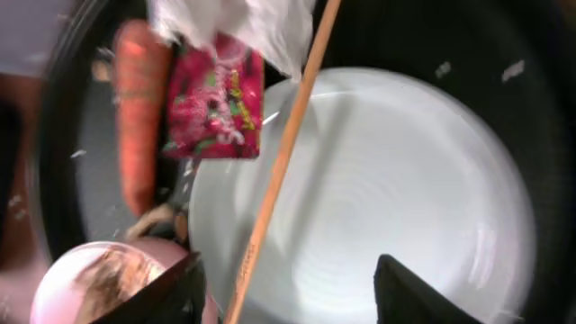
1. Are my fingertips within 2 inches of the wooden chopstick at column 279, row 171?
no
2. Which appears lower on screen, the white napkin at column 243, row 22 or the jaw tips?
the jaw tips
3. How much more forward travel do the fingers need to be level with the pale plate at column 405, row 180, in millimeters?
81 millimeters
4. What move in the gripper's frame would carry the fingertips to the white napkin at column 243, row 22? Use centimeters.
left 2.3 centimeters; up 7.4 centimeters; forward 10.4 centimeters
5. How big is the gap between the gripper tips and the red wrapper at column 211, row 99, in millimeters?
112 millimeters
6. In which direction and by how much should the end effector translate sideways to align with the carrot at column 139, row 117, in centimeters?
left 9.4 centimeters
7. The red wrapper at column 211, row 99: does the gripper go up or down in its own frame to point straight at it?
up
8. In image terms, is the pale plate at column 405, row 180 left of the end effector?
no
